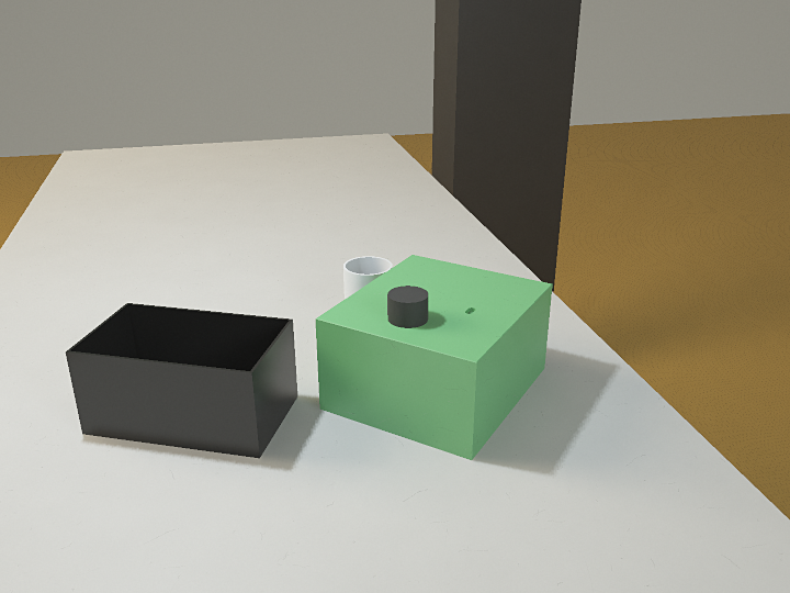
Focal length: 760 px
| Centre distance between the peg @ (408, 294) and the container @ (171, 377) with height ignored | 6 inches |
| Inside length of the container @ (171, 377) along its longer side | 5 inches |
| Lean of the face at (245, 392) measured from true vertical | 0 deg |
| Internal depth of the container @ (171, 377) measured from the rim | 3 inches |
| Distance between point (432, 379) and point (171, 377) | 7 inches |
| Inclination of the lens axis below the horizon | 25 deg |
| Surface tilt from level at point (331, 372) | 90 deg |
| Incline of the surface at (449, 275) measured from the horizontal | 0 deg |
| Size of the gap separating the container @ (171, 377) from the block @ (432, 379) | 1 inch |
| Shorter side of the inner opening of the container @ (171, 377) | 3 inches |
